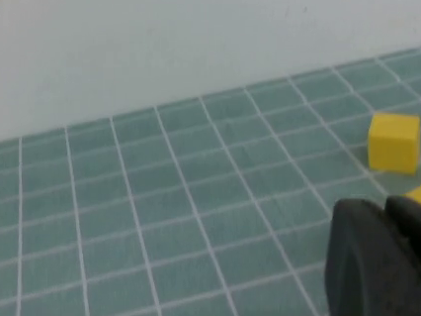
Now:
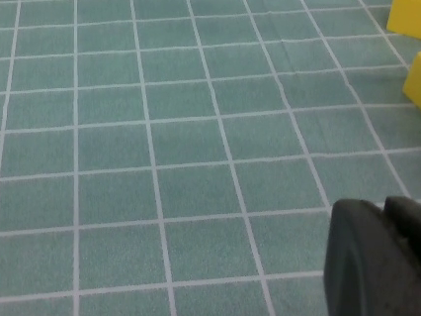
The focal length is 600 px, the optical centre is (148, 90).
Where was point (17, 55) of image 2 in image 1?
[24, 255]
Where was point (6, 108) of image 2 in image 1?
[19, 314]
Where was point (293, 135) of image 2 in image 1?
[300, 298]
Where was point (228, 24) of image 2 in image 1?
[220, 186]
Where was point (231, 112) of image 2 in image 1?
[238, 282]
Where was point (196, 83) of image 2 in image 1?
[198, 256]
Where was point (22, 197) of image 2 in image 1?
out of view
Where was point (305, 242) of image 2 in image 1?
out of view
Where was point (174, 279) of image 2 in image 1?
out of view
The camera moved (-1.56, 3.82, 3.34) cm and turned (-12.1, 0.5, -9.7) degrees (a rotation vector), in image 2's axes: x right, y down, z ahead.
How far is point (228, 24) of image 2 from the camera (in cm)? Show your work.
Same point in image 1: (220, 186)
Lens distortion: small
Corrected for the turn = (220, 186) rotated by (12.1, -0.5, 9.7) degrees = (207, 69)
Disparity in y = 69 - 24 = 45 px
Pixels from centre = 69 - 90 = -21 px
Depth = (focal length * move down - pixels from centre * move ahead) / disparity = (600 * 3.82 - (-21) * 3.34) / 45 = (2292 - (-70.14)) / 45 = 2362.14 / 45 = 52.5 cm
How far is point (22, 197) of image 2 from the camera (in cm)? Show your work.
Same point in image 1: out of view, so can't triangulate
Estimated depth ~ 37.7 cm
